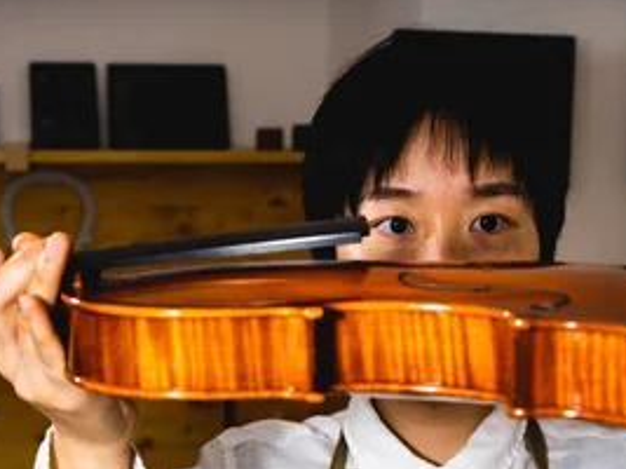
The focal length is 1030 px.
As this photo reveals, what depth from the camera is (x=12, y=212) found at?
101 inches

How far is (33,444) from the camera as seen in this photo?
2.61 m

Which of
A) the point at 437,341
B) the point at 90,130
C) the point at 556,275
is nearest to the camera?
the point at 437,341

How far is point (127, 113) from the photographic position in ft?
8.50

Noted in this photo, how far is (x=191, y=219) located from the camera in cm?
266

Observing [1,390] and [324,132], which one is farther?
[1,390]

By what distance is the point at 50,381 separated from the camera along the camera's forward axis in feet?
2.76

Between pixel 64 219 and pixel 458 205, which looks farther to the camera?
pixel 64 219

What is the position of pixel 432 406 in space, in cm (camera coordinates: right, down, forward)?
(14, 21, 122)

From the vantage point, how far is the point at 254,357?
735 mm

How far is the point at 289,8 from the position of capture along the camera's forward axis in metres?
2.80

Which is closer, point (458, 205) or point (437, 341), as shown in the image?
point (437, 341)

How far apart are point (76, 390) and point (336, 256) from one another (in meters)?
0.41

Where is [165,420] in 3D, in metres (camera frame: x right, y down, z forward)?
(-0.38, 0.48, 2.64)

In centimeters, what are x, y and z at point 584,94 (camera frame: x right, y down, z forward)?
(57, -29, 223)

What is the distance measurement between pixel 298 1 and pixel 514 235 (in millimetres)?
1762

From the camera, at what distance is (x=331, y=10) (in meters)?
2.81

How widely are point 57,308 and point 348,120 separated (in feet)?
1.68

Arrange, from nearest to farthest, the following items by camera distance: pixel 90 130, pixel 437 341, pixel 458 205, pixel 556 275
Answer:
pixel 437 341
pixel 556 275
pixel 458 205
pixel 90 130

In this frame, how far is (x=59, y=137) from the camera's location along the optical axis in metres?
2.55

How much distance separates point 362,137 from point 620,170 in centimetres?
120

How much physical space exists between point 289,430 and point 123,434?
439mm

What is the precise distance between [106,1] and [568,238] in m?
1.32
